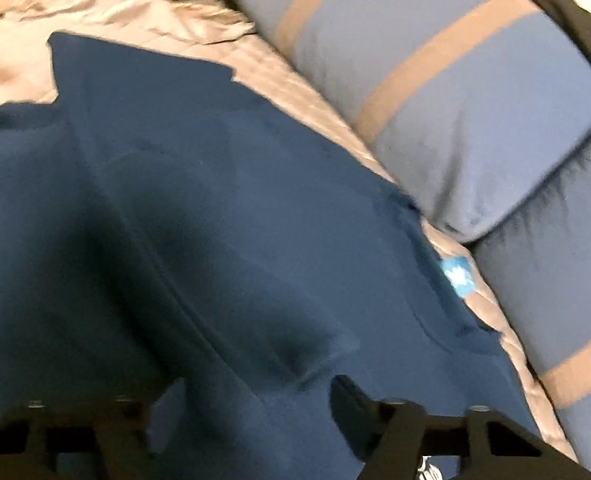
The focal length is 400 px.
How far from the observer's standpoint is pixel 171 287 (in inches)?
7.24

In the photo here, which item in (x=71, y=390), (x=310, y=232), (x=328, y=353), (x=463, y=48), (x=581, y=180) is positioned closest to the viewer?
(x=71, y=390)

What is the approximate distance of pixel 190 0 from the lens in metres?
0.605

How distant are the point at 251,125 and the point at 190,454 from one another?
0.966 feet

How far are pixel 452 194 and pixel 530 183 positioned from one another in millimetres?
96

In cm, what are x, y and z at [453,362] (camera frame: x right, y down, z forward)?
(12.7, 9.3, 28.7)

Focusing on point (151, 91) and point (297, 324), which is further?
point (151, 91)

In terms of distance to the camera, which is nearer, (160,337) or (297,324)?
(160,337)

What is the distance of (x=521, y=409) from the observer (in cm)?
27.8

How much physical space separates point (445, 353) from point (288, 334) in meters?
0.154

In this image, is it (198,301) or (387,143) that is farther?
(387,143)

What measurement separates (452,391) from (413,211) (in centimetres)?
19.3

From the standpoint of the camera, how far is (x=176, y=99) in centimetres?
31.7

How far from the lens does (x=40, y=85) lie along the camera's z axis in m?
0.287

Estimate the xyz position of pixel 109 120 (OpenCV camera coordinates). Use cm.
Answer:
(-13.0, -8.9, 25.4)

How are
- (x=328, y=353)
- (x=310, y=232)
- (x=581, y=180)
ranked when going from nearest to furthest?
1. (x=328, y=353)
2. (x=310, y=232)
3. (x=581, y=180)

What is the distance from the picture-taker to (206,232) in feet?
0.735

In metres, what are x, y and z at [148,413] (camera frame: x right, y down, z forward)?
(-0.034, 0.041, 0.083)

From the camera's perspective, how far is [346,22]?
19.15 inches

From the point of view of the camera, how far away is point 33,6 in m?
0.367

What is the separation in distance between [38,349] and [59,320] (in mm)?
17

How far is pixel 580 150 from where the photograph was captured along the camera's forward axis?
361mm

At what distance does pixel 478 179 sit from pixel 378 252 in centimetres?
17.8
